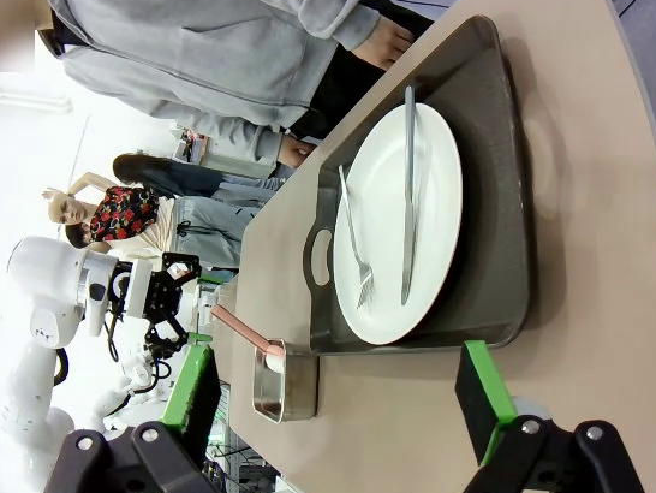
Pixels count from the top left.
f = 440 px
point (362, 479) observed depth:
46 cm
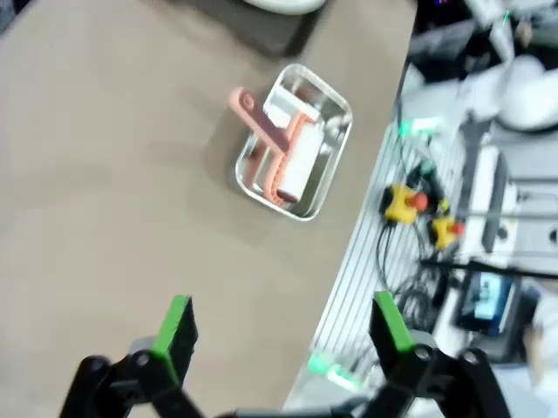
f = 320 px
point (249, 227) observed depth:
41 cm
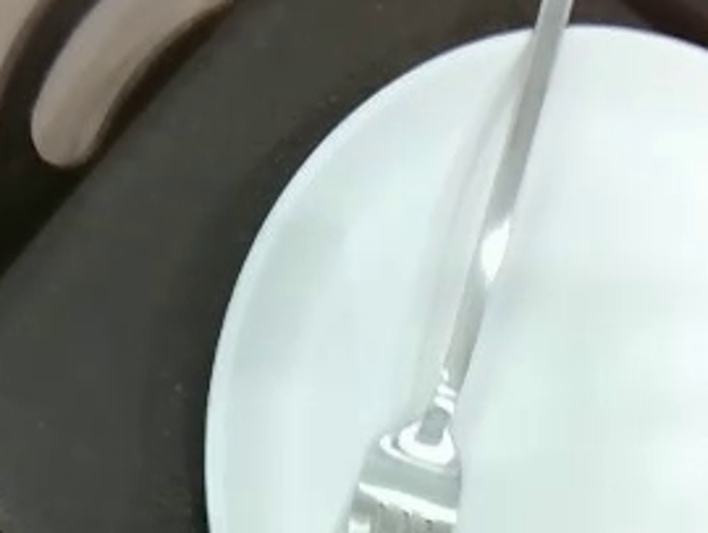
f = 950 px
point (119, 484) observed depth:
23 cm
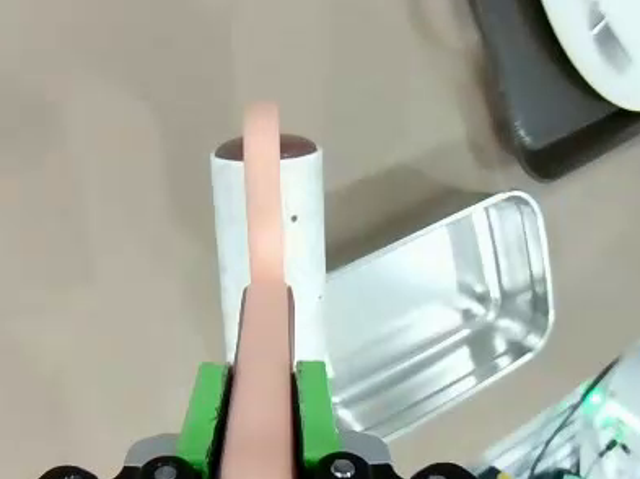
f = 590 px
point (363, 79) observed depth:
37 cm
